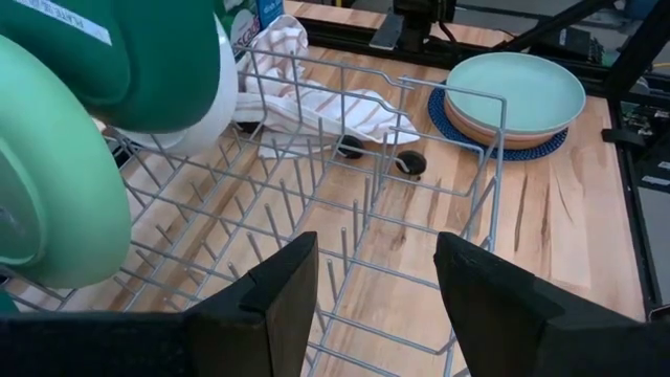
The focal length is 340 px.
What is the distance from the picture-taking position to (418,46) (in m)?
0.657

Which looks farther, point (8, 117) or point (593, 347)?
point (8, 117)

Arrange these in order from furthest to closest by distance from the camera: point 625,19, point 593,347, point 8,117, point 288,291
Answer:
point 625,19 > point 8,117 > point 288,291 > point 593,347

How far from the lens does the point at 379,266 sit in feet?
1.338

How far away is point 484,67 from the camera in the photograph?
0.565 meters

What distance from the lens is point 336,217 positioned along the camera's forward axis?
1.508 ft

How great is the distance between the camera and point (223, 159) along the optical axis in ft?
1.719

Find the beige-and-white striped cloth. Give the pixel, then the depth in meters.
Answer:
[313,100], 0.517 meters

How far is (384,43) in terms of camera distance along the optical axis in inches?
26.70

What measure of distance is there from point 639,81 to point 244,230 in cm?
69.7

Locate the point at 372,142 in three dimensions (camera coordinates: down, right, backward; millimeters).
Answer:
(-76, 53, -533)

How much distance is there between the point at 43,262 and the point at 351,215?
1.048ft

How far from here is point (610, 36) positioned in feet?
4.698

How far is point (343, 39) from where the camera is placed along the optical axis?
709 millimetres

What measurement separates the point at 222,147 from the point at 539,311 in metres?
0.525

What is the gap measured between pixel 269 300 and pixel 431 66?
26.77 inches

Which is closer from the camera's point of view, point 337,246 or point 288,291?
point 288,291

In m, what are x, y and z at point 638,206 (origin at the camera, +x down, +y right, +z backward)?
(0.021, 0.406, -0.454)
